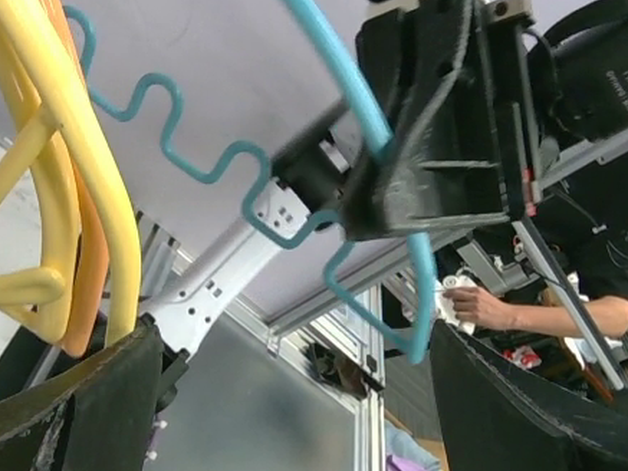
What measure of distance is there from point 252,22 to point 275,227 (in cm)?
25.3

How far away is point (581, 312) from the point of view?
2.981 feet

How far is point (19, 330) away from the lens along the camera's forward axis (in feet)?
1.853

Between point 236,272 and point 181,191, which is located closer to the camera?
point 236,272

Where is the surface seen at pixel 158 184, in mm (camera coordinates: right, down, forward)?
(-217, -71, 784)

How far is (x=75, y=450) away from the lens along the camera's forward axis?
90mm

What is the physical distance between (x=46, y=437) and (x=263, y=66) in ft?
2.110

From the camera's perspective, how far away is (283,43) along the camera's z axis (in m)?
0.663

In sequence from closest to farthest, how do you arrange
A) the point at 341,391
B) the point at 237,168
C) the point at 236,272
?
the point at 236,272, the point at 237,168, the point at 341,391

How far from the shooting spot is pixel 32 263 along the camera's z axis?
62.0 cm

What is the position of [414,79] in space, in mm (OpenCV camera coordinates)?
(41, -64, 236)

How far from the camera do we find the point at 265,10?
0.639 meters

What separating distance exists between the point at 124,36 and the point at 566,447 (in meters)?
0.689

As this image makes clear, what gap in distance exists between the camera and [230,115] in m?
0.719

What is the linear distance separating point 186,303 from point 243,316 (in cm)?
36.2

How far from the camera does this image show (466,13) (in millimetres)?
234

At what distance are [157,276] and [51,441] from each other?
705 millimetres

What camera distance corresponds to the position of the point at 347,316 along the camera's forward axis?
112.9 cm

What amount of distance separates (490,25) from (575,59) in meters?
0.068

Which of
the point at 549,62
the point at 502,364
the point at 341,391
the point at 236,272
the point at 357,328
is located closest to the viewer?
the point at 502,364

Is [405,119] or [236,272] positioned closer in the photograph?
[405,119]

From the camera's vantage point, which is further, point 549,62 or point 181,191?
point 181,191

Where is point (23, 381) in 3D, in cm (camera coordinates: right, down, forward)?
(-28.9, 14.5, 54.2)
